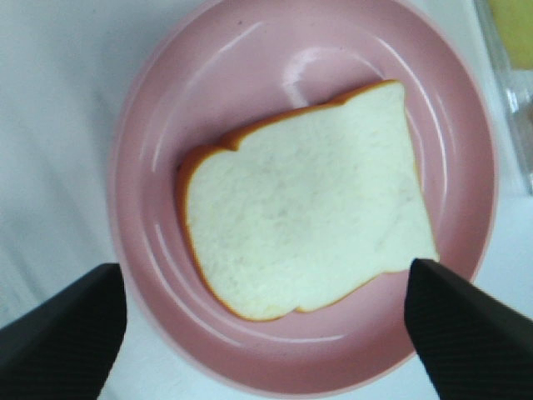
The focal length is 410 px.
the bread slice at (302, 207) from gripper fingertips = 0.084 m.
